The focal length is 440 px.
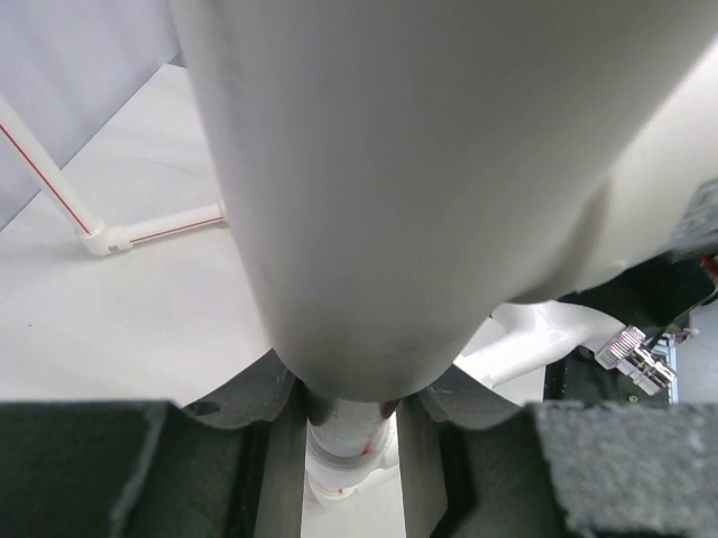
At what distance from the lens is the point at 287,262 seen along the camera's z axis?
0.061 metres

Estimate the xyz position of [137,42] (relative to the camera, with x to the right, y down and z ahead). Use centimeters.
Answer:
(-36.9, -37.8, 71.0)

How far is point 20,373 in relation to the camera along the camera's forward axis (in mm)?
467

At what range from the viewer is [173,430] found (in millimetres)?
39

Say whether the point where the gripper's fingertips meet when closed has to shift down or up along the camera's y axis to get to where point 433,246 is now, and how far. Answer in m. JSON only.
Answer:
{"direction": "up", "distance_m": 0.021}

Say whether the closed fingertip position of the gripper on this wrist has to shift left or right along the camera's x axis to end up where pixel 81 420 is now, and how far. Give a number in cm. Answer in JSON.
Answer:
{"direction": "left", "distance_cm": 2.0}

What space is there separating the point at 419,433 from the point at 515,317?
0.151 m

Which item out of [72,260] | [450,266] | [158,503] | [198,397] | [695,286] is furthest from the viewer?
[72,260]

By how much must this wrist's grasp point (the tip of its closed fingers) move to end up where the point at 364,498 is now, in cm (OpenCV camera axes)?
(0.3, 20.1, 27.2)

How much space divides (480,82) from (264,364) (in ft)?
0.257

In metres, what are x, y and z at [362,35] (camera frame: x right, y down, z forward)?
(0.000, -0.021, 0.039)

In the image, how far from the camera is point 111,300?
521 millimetres

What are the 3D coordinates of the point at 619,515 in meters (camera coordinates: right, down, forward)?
(0.017, 0.016, 0.029)

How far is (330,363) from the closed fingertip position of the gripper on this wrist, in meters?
0.070

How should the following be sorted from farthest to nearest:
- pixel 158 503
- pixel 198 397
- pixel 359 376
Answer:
pixel 198 397, pixel 359 376, pixel 158 503

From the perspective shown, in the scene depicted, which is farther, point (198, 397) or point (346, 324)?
point (198, 397)

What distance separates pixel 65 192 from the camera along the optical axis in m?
0.457

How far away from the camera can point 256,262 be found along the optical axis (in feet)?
0.218

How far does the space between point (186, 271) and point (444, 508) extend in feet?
1.771

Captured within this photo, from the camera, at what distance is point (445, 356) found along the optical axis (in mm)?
83

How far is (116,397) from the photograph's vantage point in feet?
1.506

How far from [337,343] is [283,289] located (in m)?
0.014

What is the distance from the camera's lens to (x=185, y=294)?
0.531m

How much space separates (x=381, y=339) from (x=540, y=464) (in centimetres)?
3.9

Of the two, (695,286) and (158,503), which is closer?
(158,503)

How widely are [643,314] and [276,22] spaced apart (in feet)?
0.914

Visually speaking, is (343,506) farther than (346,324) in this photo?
Yes
